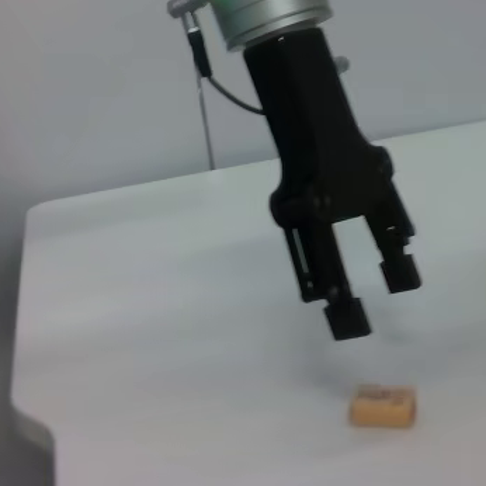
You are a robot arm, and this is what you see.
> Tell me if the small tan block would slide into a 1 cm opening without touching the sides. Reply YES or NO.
NO
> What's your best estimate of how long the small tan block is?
3.4 cm, roughly.
